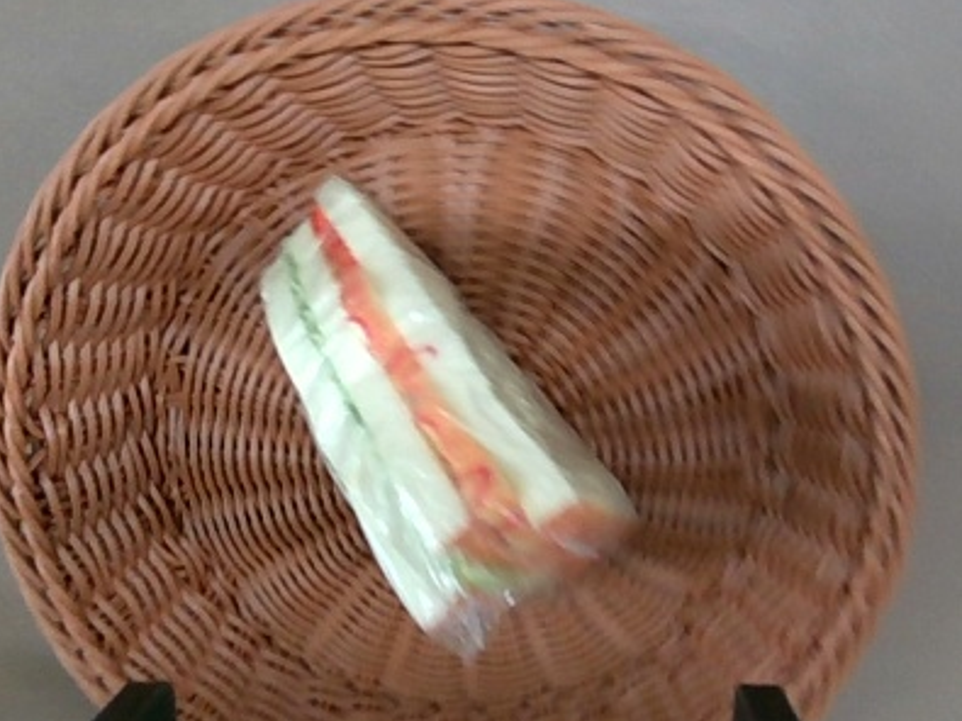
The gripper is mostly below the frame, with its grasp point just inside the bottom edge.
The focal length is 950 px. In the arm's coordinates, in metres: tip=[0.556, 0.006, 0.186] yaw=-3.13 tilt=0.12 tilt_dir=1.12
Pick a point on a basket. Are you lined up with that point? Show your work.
Basket: pixel (135, 261)
Going straight down, the gripper lands at: (492, 550)
Error right in the picture ≈ -0.121 m
Error up in the picture ≈ 0.055 m
Picture right, in the arm's axes = (cos(yaw), sin(yaw)) = (cos(-3.13), sin(-3.13)) = (-1.000, -0.012)
Picture up, in the arm's axes = (-sin(yaw), cos(yaw)) = (0.012, -1.000)
Move = error right × picture right + error up × picture up = -0.121 × (-1.000, -0.012) + 0.055 × (0.012, -1.000) = (0.122, -0.054) m
New position = tip + move = (0.556, 0.006) + (0.122, -0.054) = (0.678, -0.048) m
Distance to move = √(0.122² + (-0.054)²) = 0.133 m
Lined up (within 0.02 m)? 0.133 ≥ 0.02, so no
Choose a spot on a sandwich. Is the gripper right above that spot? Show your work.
Sandwich: pixel (437, 420)
Going straight down, the gripper lands at: (492, 550)
Error right in the picture ≈ -0.016 m
Error up in the picture ≈ 0.024 m
Picture right, in the arm's axes = (cos(yaw), sin(yaw)) = (cos(-3.13), sin(-3.13)) = (-1.000, -0.012)
Picture up, in the arm's axes = (-sin(yaw), cos(yaw)) = (0.012, -1.000)
Move = error right × picture right + error up × picture up = -0.016 × (-1.000, -0.012) + 0.024 × (0.012, -1.000) = (0.016, -0.024) m
New position = tip + move = (0.556, 0.006) + (0.016, -0.024) = (0.572, -0.018) m
Distance to move = √(0.016² + (-0.024)²) = 0.029 m
Lined up (within 0.02 m)? 0.029 ≥ 0.02, so no
